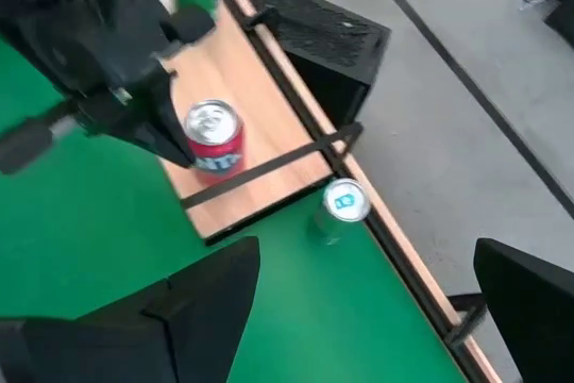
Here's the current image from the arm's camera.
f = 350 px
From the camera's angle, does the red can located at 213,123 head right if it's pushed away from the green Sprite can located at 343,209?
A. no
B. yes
A. no
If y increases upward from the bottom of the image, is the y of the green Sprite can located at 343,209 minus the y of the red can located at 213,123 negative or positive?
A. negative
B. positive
A. negative
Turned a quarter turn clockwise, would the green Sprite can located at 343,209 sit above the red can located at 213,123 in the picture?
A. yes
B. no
B. no
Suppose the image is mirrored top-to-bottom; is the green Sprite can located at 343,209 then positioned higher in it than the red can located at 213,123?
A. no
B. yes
B. yes
